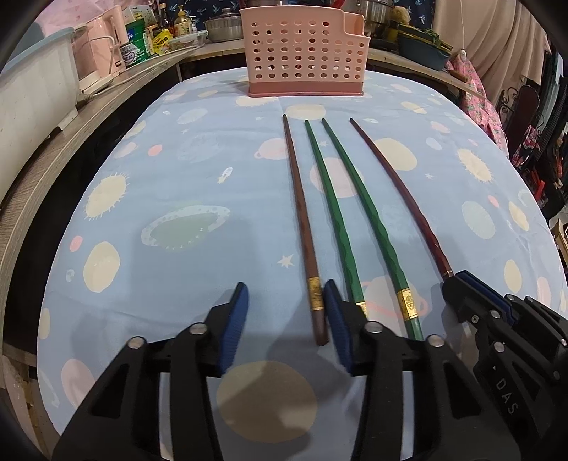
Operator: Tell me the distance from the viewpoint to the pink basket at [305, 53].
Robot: 22.9 centimetres
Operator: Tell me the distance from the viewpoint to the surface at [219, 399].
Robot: 9.0 centimetres
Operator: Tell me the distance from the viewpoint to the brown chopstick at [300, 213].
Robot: 15.5 centimetres
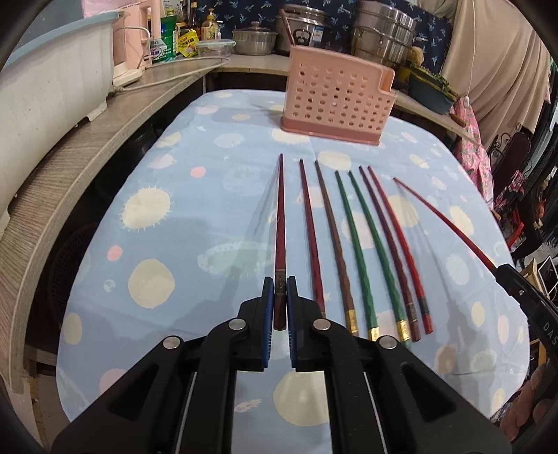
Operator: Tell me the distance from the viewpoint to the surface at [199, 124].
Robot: 32.0 centimetres
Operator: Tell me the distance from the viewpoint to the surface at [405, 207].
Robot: 25.5 centimetres
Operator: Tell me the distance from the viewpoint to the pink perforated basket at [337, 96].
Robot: 28.0 centimetres
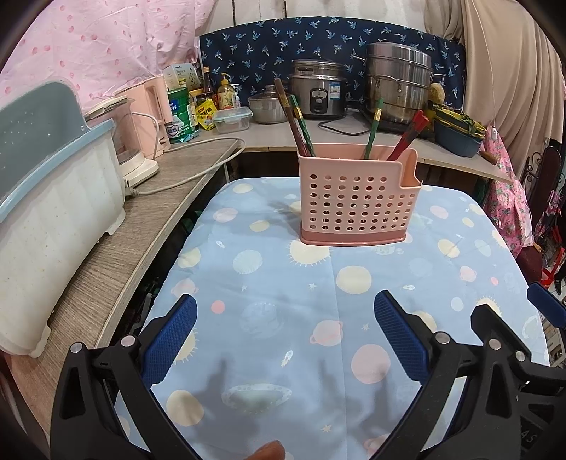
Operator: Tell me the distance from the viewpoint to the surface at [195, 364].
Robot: 20.6 centimetres
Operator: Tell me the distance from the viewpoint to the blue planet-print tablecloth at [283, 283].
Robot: 29.2 centimetres
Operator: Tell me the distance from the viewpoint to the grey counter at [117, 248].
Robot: 26.8 centimetres
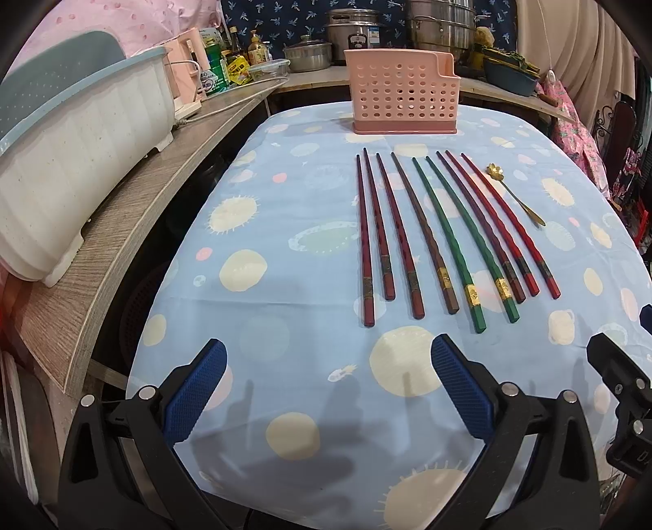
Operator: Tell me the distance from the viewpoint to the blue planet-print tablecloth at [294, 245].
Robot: 23.4 centimetres
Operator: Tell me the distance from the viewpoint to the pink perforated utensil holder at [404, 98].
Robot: 31.4 centimetres
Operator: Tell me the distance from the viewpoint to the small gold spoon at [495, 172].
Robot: 26.2 centimetres
